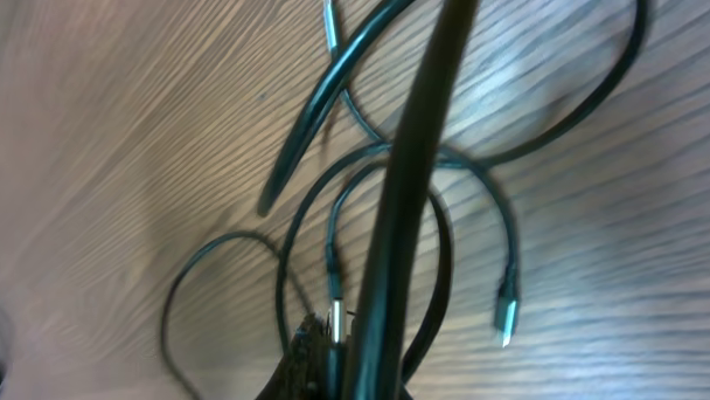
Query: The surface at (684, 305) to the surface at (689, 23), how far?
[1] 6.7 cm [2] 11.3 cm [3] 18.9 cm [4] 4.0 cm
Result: 2
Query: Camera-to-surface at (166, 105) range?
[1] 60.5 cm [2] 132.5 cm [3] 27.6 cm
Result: 3
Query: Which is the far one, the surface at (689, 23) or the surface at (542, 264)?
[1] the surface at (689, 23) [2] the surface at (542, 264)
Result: 2
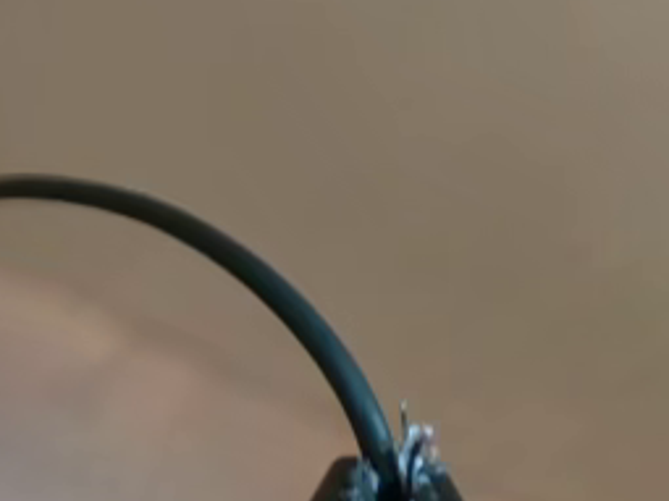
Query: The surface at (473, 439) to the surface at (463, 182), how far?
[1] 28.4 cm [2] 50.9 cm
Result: 1
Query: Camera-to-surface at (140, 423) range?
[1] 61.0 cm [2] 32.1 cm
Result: 1
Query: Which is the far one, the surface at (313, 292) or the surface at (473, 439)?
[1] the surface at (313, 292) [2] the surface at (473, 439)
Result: 2
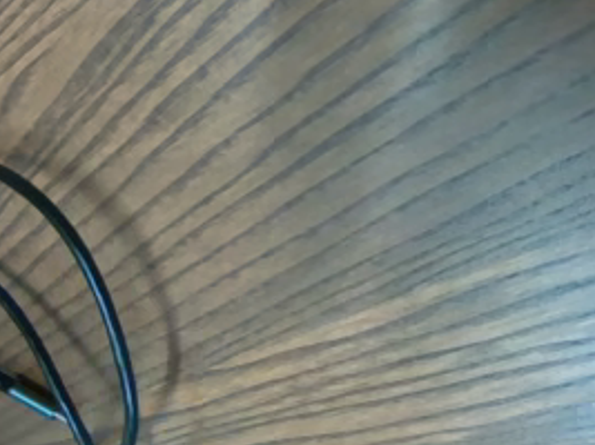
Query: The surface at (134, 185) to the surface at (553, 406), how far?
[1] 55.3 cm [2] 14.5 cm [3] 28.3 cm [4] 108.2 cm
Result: 2
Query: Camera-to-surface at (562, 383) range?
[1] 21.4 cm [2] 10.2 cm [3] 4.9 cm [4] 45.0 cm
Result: 1
